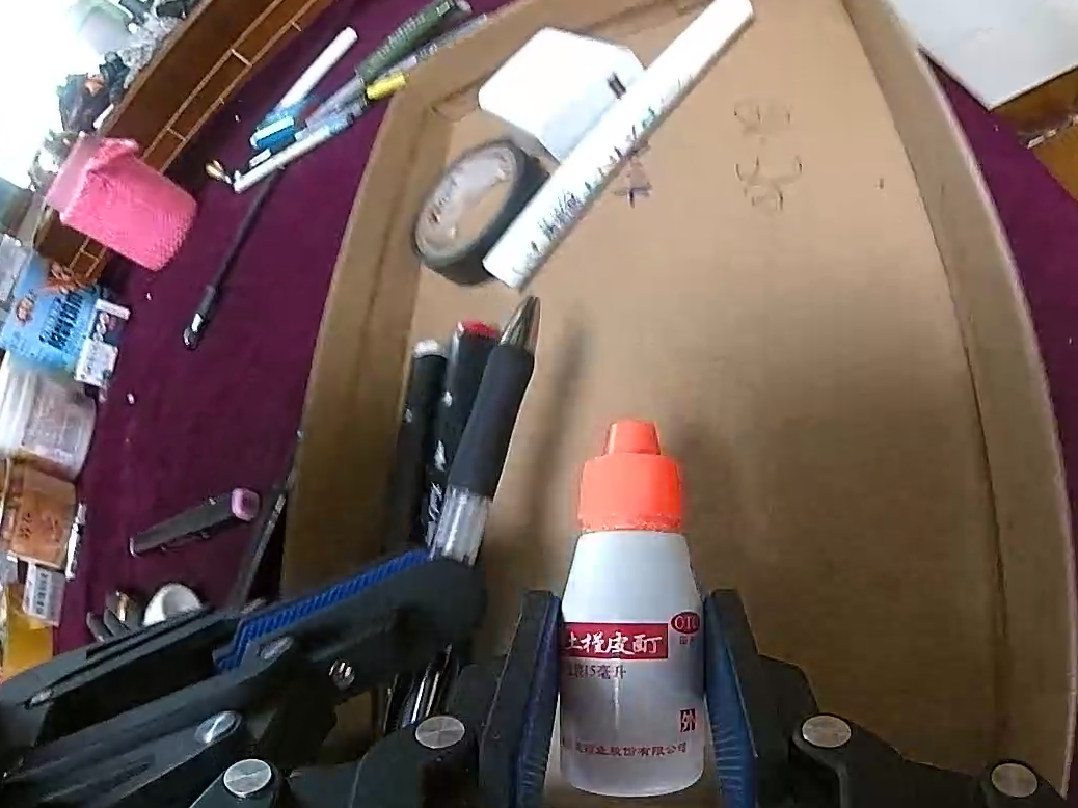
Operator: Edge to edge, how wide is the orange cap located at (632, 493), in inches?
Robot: about 0.7 inches
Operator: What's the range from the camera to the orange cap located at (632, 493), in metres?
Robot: about 0.117 metres
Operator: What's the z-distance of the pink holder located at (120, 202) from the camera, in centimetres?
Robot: about 37.1 centimetres
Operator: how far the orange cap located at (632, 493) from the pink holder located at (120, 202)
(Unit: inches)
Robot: about 20.7 inches
